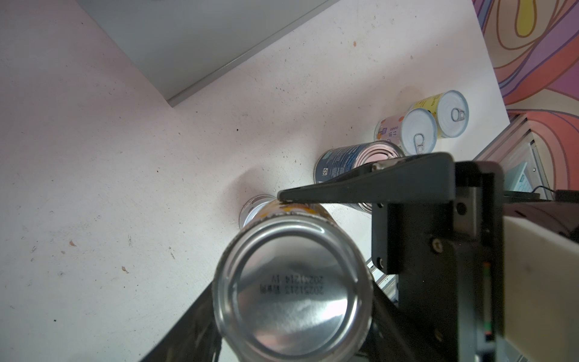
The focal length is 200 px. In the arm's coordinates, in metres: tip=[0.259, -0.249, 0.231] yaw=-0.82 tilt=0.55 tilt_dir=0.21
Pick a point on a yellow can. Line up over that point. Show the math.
Yellow can: pixel (291, 282)
Where the gripper would land: (289, 294)
Offset right in the picture ≈ -0.004 m
Offset up in the picture ≈ 0.012 m
Picture right, in the arm's axes = (cos(yaw), sin(yaw)) = (cos(-0.82), sin(-0.82)) = (0.682, -0.731)
Picture up, in the arm's axes = (-sin(yaw), cos(yaw)) = (0.731, 0.682)
Move = offset right × picture right + offset up × picture up = -0.004 × (0.682, -0.731) + 0.012 × (0.731, 0.682) = (0.006, 0.011) m
Target = tip + move = (0.259, -0.249) + (0.006, 0.011) = (0.265, -0.238) m
Length of the move = √(0.006² + 0.011²) = 0.013 m
Lined up before moving (within 0.02 m)? 0.013 < 0.02, so yes
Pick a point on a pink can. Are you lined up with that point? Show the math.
Pink can: pixel (391, 131)
Where the gripper would land: (289, 294)
Offset right in the picture ≈ 0.231 m
Offset up in the picture ≈ 0.121 m
Picture right, in the arm's axes = (cos(yaw), sin(yaw)) = (cos(-0.82), sin(-0.82)) = (0.682, -0.731)
Picture up, in the arm's axes = (-sin(yaw), cos(yaw)) = (0.731, 0.682)
Move = offset right × picture right + offset up × picture up = 0.231 × (0.682, -0.731) + 0.121 × (0.731, 0.682) = (0.246, -0.086) m
Target = tip + move = (0.259, -0.249) + (0.246, -0.086) = (0.505, -0.335) m
Length of the move = √(0.246² + (-0.086)²) = 0.261 m
Lined up (within 0.02 m)? 0.261 ≥ 0.02, so no
